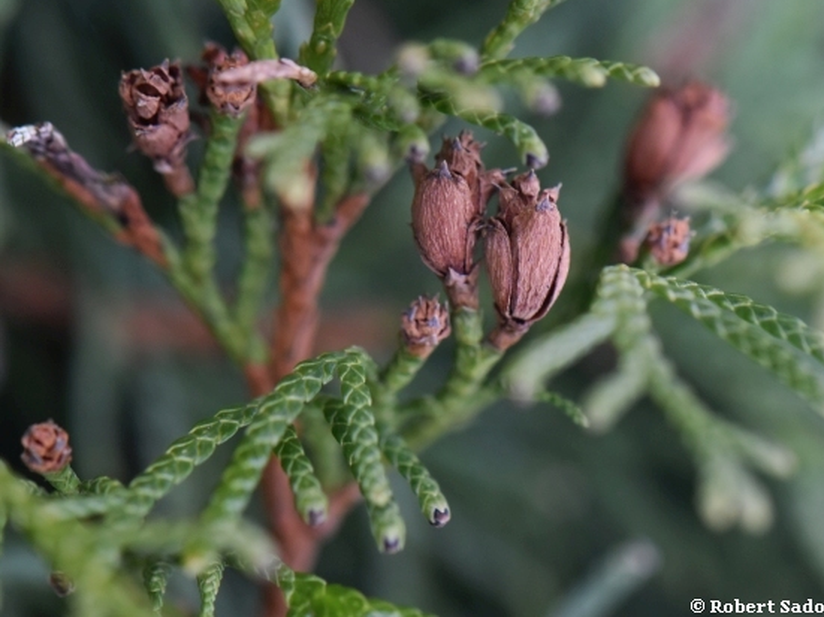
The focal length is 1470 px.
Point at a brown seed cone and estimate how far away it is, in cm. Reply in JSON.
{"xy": [452, 215], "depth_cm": 9.7}
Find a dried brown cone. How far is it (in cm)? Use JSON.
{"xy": [525, 257], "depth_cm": 9.7}
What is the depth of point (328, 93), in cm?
10.0
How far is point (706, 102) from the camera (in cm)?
12.4
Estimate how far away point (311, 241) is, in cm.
11.1
